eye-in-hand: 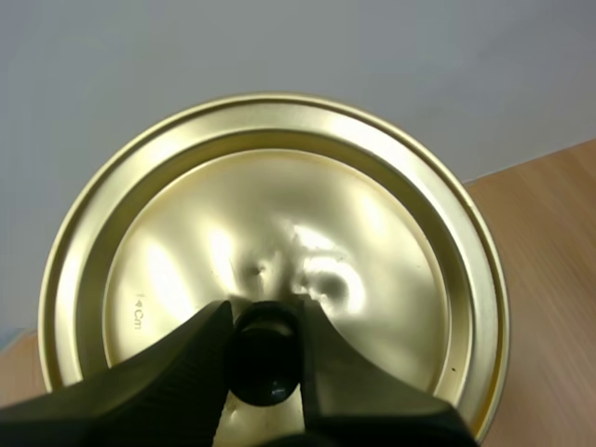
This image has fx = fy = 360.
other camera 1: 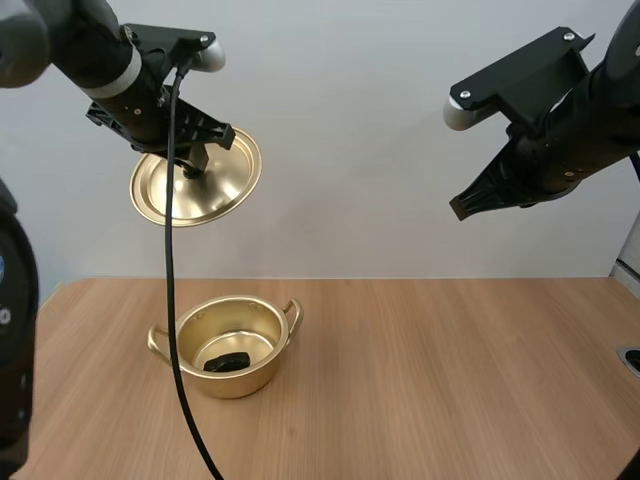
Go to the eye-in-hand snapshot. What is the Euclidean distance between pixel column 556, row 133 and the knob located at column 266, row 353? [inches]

17.7

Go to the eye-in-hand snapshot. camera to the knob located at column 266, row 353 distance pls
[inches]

4.4

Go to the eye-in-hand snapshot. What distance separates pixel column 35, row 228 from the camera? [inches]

11.0

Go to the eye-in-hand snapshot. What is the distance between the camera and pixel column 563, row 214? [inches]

17.7

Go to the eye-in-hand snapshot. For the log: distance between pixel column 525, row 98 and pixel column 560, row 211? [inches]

7.9

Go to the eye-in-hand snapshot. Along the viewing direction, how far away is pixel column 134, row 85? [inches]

8.8

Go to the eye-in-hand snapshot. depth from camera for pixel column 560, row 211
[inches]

17.8

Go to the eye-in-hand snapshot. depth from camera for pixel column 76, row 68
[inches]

8.4

